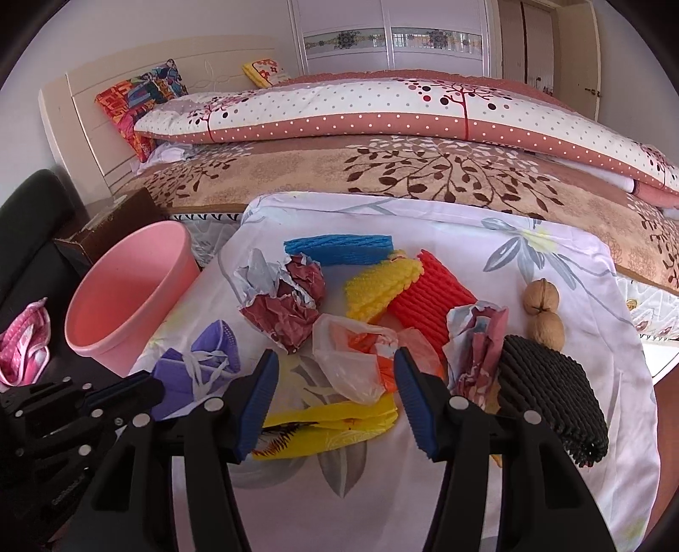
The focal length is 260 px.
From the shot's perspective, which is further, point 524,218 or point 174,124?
point 174,124

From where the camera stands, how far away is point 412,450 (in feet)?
0.44

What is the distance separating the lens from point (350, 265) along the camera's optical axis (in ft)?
0.78

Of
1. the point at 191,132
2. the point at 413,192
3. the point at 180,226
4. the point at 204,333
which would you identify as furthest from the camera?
the point at 191,132

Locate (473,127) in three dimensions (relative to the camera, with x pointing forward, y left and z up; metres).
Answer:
(0.385, -0.264, 0.313)

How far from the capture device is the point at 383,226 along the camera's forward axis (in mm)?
281

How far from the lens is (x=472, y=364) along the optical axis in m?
0.14

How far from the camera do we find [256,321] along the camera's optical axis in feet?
0.60

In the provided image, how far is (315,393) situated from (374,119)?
0.51 m

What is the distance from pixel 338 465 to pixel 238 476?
6.8cm

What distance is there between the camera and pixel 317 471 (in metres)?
0.13

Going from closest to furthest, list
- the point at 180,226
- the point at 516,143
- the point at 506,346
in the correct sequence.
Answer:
1. the point at 506,346
2. the point at 180,226
3. the point at 516,143

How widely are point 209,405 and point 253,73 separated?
1.79m

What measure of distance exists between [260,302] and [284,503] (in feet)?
0.47

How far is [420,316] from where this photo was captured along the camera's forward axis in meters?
0.18

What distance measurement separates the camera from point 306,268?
20.9 centimetres

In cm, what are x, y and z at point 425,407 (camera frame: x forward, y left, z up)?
(7.7, -2.9, -3.9)

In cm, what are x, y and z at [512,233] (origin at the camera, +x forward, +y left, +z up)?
(23.9, -19.5, 6.2)

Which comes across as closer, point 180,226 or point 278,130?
point 180,226

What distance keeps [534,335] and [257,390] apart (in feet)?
0.63

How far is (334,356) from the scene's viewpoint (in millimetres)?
137

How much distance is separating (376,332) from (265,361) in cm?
6.7

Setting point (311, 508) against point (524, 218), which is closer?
point (311, 508)
